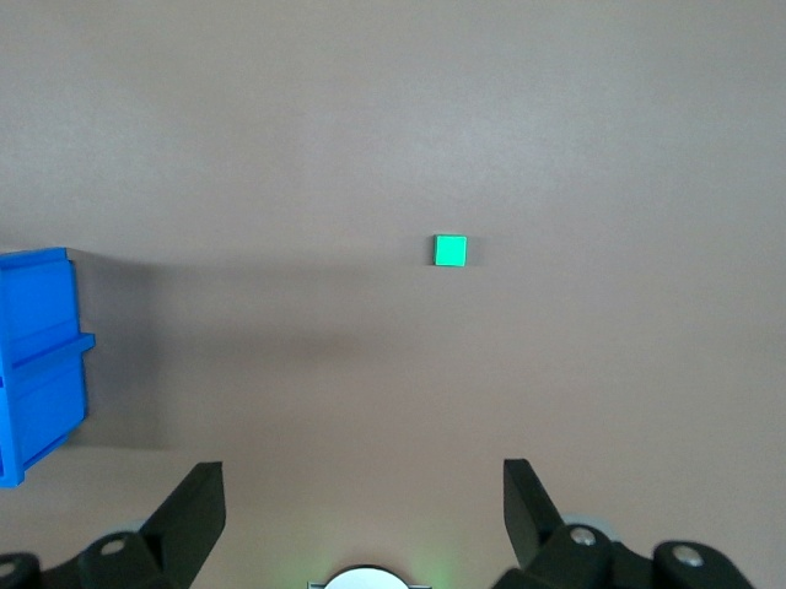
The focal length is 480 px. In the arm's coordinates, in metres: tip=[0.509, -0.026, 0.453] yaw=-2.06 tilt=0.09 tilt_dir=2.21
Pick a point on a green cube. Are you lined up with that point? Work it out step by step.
Green cube: pixel (448, 246)
Spot straight below the gripper: (397, 273)
Offset right in the image ≈ 0.063 m
Offset up in the image ≈ 0.038 m
Image right, in the arm's axes = (cos(yaw), sin(yaw)) = (cos(-2.06), sin(-2.06)) = (-0.470, -0.883)
Image up, in the arm's axes = (-sin(yaw), cos(yaw)) = (0.883, -0.470)
Move = offset right * image right + offset up * image up = 0.063 * (-0.470, -0.883) + 0.038 * (0.883, -0.470) = (0.004, -0.073) m
Target = tip + move = (0.509, -0.026) + (0.004, -0.073) = (0.513, -0.099) m
Length of the move = sqrt(0.004^2 + (-0.073)^2) = 0.073 m
Lined up (within 0.02 m)? 0.073 >= 0.02, so no
